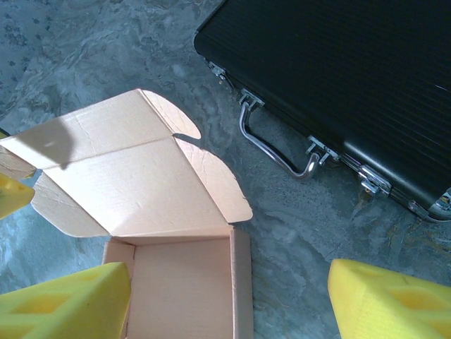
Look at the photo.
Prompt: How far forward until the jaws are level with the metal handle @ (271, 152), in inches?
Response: The metal handle @ (271, 152) is 7.6 in ahead.

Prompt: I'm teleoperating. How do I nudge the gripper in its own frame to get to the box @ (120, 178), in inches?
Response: In the tool frame, the offset from the fingertips to the box @ (120, 178) is 3.4 in left, 1.2 in down and 5.1 in forward.

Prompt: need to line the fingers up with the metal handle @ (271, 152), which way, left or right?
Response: From what I can see, right.

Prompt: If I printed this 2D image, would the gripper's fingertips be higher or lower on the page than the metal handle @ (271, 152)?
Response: The gripper's fingertips are lower in the 2D image.

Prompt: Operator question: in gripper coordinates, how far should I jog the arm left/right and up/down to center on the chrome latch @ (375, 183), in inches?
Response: The gripper should go 4.5 in right and 1.1 in down.

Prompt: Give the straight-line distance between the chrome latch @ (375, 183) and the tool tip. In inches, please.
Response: Something like 6.5 in.

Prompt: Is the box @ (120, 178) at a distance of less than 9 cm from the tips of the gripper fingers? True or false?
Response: false

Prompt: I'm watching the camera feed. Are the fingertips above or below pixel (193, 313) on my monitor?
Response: The fingertips appear above pixel (193, 313) in the photo.

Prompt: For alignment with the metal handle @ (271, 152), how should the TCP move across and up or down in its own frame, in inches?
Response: Shift 1.8 in right and 1.3 in down.

